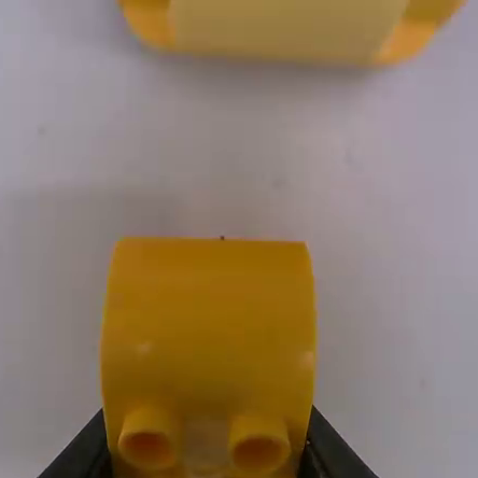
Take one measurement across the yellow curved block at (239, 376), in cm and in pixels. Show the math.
Actual size ≈ 3.4 cm
Edge pixels: (101, 376), (314, 376)
Apparent size = 314 - 101 = 213 px
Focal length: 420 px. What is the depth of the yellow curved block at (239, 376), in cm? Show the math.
Depth = focal length · actual size / apparent size = 420 · 3.4 / 213 = 6.7 cm
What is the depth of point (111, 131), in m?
0.09
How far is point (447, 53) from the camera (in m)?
0.09
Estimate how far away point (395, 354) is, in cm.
10.6
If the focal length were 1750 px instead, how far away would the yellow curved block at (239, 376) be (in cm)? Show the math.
Depth = focal length · actual size / apparent size = 1750 · 3.4 / 213 = 27.9 cm
